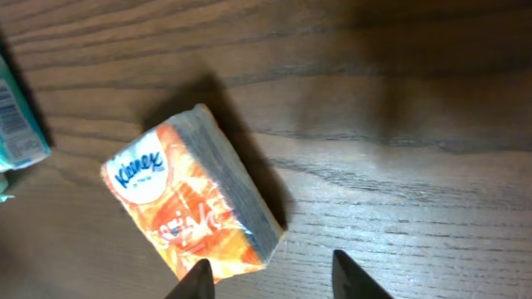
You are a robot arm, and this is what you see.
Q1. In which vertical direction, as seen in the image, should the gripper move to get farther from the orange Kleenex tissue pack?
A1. Down.

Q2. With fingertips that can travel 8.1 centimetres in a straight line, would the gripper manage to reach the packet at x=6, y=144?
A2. No.

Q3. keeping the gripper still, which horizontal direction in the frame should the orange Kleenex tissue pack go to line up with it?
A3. Right.

